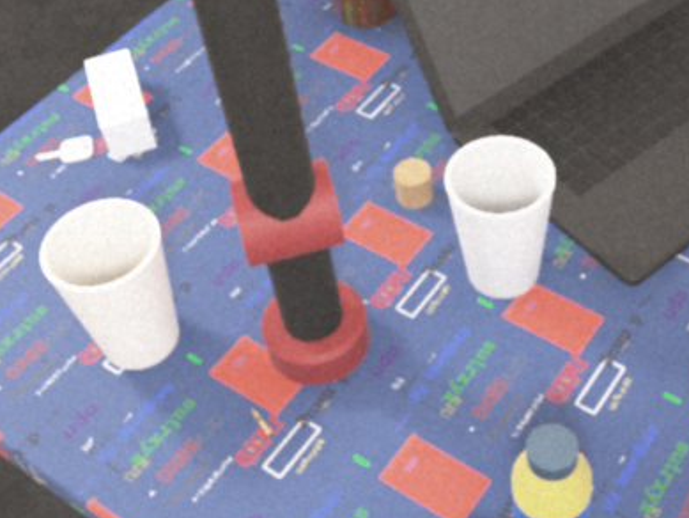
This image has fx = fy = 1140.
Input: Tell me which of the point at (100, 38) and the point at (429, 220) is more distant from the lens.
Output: The point at (100, 38)
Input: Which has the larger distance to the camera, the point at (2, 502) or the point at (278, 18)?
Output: The point at (2, 502)
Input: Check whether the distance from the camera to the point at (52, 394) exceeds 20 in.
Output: Yes
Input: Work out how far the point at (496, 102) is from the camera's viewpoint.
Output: About 38.8 in
